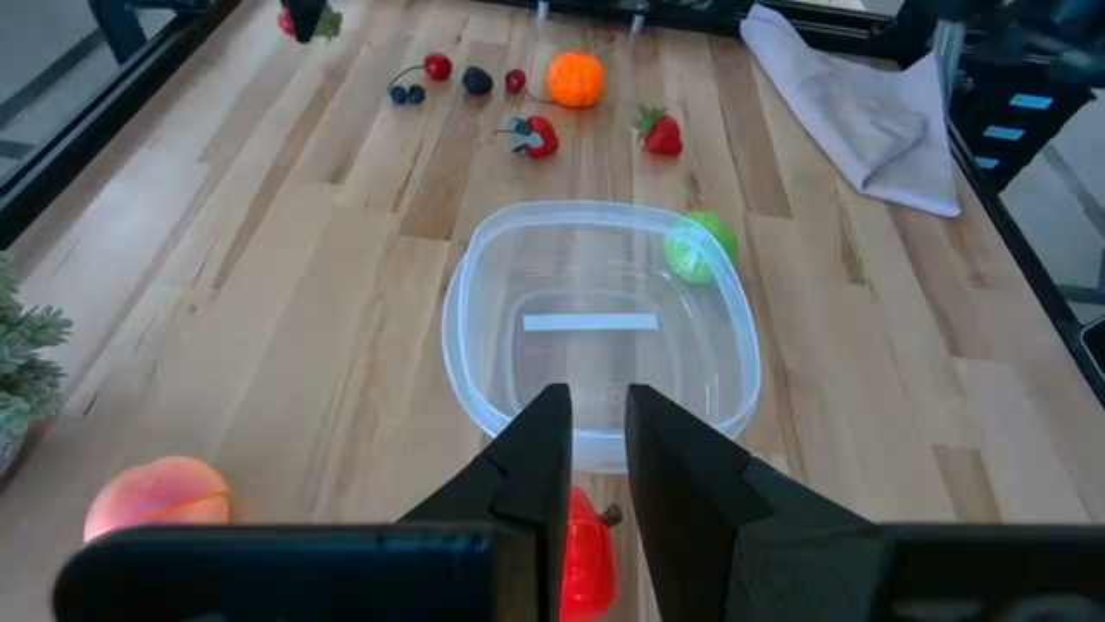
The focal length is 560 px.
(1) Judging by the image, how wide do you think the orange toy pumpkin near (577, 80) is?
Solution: 49 millimeters
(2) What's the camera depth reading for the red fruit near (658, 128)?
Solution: 468 millimeters
